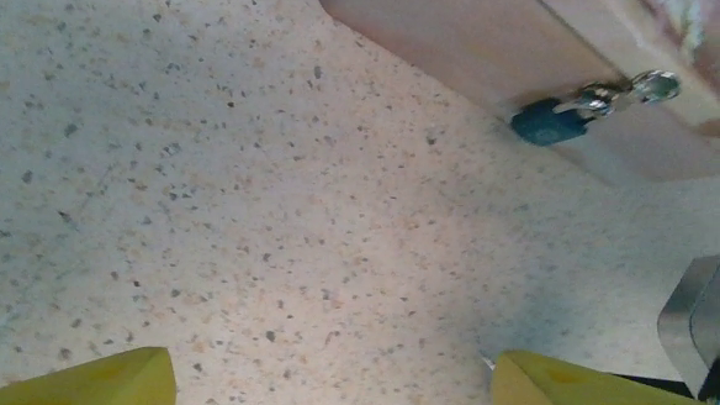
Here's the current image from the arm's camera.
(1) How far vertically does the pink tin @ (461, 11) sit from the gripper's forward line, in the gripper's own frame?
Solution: up: 5cm
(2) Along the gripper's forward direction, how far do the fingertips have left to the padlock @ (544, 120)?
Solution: 15cm
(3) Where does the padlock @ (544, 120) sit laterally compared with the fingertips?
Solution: right: 10cm
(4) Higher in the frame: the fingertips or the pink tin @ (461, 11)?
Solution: the pink tin @ (461, 11)
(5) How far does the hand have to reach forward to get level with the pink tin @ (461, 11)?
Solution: 12cm
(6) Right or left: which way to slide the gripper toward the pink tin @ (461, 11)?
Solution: right
